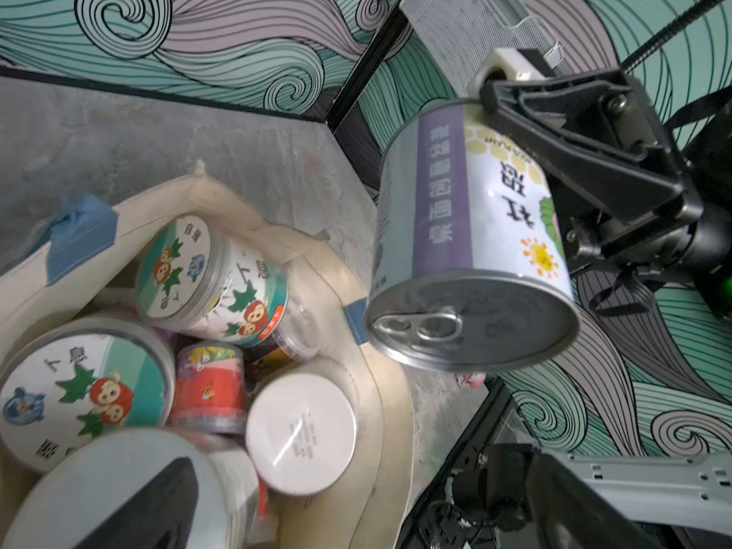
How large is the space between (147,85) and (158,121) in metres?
0.080

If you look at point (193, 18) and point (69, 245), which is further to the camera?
point (193, 18)

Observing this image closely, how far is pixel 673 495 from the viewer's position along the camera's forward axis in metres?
0.312

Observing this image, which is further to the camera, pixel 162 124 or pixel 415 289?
pixel 162 124

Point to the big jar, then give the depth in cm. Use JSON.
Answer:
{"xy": [473, 233], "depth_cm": 10.7}

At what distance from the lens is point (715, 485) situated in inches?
11.65

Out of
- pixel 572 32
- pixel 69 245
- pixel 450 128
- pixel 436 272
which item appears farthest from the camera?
pixel 572 32

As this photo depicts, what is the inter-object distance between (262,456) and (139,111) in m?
0.525

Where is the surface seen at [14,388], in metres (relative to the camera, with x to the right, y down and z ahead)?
(-0.188, 0.057, 0.174)

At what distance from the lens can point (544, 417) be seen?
75.2 centimetres

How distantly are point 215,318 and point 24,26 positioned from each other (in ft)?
1.583

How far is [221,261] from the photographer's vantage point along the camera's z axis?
0.775 feet

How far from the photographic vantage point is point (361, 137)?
0.843 m

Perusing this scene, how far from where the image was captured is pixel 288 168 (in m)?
0.671

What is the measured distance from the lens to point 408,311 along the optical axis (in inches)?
4.84

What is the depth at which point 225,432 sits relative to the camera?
24.9cm

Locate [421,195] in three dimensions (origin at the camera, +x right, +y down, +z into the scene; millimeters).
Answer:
(21, -27, 124)

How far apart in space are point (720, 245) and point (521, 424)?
66.6 cm
